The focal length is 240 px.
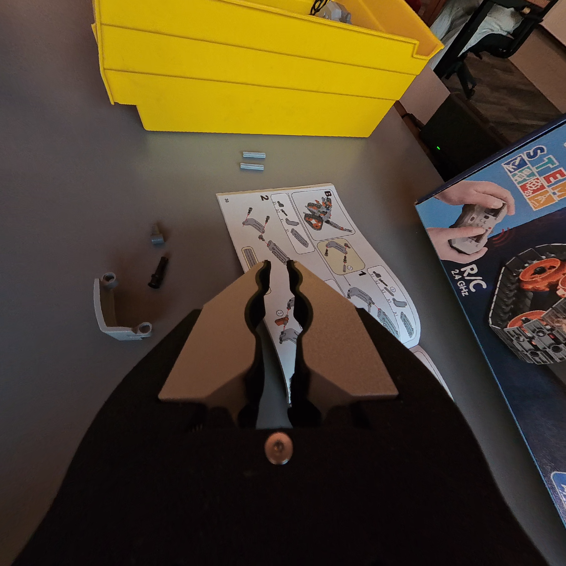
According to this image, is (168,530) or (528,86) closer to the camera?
(168,530)

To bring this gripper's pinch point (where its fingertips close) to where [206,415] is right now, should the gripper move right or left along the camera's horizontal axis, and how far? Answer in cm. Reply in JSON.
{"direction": "left", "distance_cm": 1.8}

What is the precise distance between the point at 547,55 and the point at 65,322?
6609 mm

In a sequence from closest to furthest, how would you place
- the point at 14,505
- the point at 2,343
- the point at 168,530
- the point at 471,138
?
the point at 168,530 → the point at 14,505 → the point at 2,343 → the point at 471,138

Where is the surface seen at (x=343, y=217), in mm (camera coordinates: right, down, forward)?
(61, -66, 240)

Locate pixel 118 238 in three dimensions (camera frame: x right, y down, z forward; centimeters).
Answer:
(-12.0, -3.2, 17.3)

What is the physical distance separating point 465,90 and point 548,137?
319.3 centimetres

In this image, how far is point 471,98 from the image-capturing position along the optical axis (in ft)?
7.851

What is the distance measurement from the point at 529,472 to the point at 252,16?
38.9cm

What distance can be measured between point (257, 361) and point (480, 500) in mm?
57

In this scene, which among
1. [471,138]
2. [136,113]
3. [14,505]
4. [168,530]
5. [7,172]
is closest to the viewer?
[168,530]

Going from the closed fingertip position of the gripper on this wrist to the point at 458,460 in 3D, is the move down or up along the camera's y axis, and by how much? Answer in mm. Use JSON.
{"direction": "down", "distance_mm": 52}

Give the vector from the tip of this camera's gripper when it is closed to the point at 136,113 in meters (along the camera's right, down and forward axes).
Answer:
(-0.138, -0.149, 0.074)

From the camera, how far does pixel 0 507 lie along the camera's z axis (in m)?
0.109

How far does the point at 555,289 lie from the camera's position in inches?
6.37

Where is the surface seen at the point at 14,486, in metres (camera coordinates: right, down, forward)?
(-0.127, 0.096, 0.112)

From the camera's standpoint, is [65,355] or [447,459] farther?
[65,355]

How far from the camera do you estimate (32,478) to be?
11.5 cm

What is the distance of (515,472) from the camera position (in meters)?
0.179

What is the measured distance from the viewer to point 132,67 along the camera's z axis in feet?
0.562

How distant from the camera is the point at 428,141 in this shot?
1.119ft

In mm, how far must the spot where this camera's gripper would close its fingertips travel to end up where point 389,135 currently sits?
302

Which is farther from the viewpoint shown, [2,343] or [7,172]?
[7,172]

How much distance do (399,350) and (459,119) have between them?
14.62 inches

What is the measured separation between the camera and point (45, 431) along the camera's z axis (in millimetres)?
123

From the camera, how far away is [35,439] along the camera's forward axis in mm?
121

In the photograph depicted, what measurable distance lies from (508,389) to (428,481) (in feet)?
0.618
